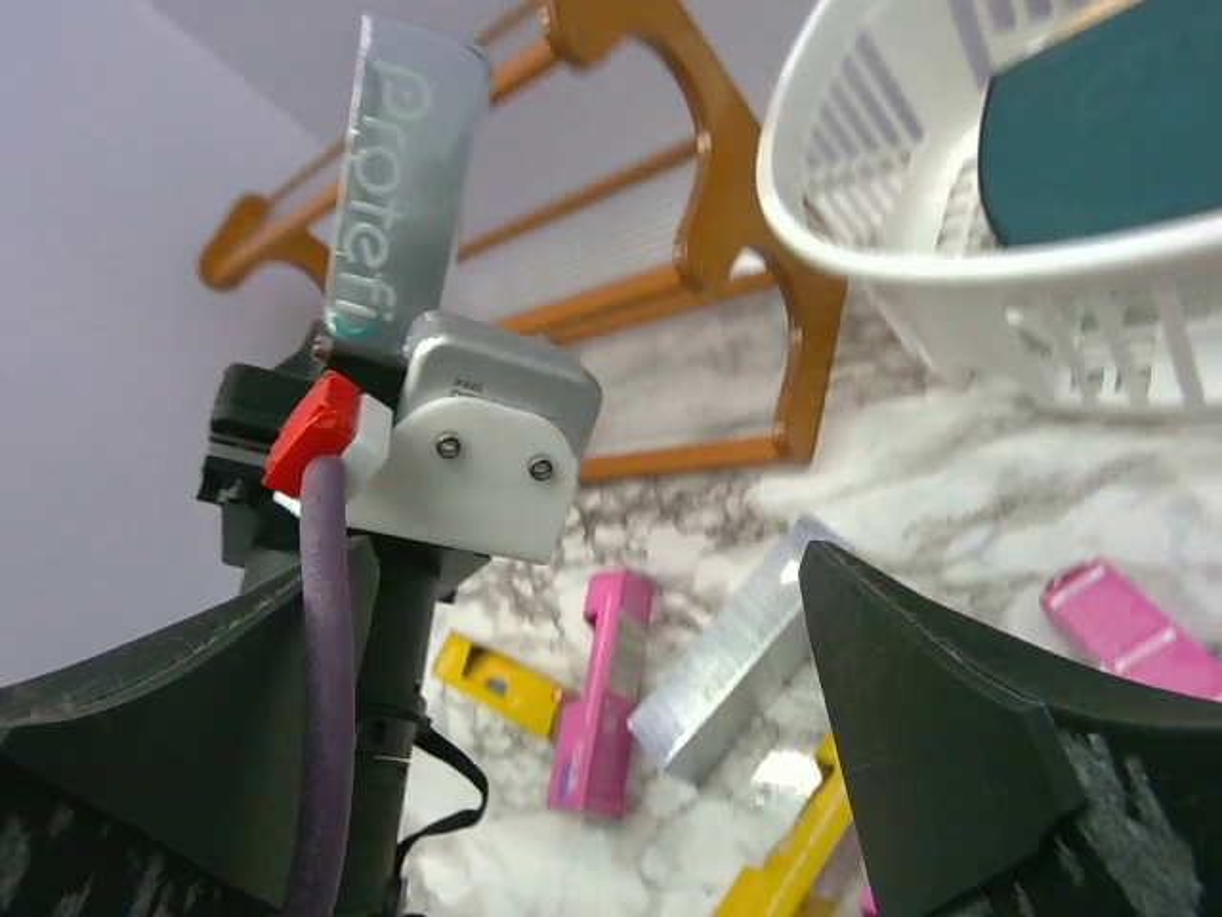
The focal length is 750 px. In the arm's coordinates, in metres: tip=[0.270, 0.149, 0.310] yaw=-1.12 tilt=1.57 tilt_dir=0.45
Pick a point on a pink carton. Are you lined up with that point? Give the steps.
Pink carton: pixel (592, 736)
Where the gripper would land if it went straight down: (1018, 847)
Gap right in the picture ~ -0.218 m
Gap up in the picture ~ 0.090 m
Picture right, in the arm's axes = (cos(yaw), sin(yaw)) = (cos(-1.12), sin(-1.12)) = (0.436, -0.900)
Picture up, in the arm's axes = (-sin(yaw), cos(yaw)) = (0.900, 0.436)
Move = gap right * picture right + gap up * picture up = -0.218 * (0.436, -0.900) + 0.090 * (0.900, 0.436) = (-0.014, 0.235) m
Target = tip + move = (0.270, 0.149) + (-0.014, 0.235) = (0.256, 0.384) m
Length of the move = sqrt((-0.014)**2 + 0.235**2) = 0.235 m
Lined up (within 0.02 m)? 0.235 >= 0.02, so no
